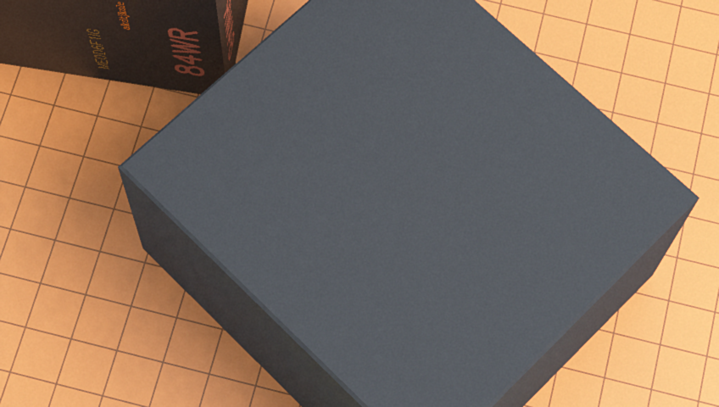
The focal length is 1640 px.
From this vantage point, how far off is the surface at (130, 39)?
a. 1.05 m
b. 0.66 m
c. 0.42 m
d. 1.67 m
c. 0.42 m

Please give distance of the surface at (416, 49) from the surface at (582, 237).
a. 0.06 m
b. 0.50 m
c. 0.12 m
d. 0.25 m
a. 0.06 m

Give me the depth of the surface at (439, 214).
a. 0.20 m
b. 0.37 m
b. 0.37 m

I'd like the distance from the camera to the surface at (416, 49).
a. 0.26 m
b. 0.38 m
b. 0.38 m

How far from the surface at (439, 214) is the surface at (447, 92)?
a. 0.03 m
b. 0.06 m
c. 0.02 m
a. 0.03 m

Camera-to-surface at (254, 304) range?
a. 0.37 m
b. 0.81 m
c. 0.54 m
a. 0.37 m

So how far away from us is the surface at (582, 237) in this picture?
a. 0.37 m
b. 2.33 m
c. 0.68 m
d. 1.26 m
a. 0.37 m

